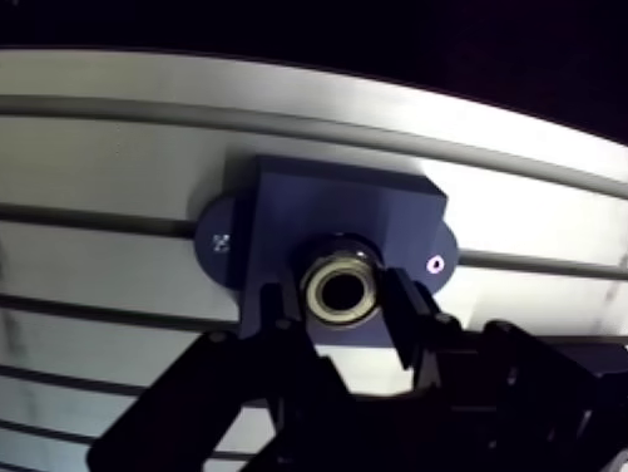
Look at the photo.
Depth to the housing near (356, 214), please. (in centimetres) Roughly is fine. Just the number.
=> 18
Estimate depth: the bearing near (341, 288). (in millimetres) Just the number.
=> 184
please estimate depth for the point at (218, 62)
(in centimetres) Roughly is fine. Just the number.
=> 17
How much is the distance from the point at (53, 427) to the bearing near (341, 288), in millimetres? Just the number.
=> 202
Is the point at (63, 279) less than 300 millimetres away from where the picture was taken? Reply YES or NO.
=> YES.
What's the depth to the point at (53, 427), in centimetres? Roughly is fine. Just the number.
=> 24
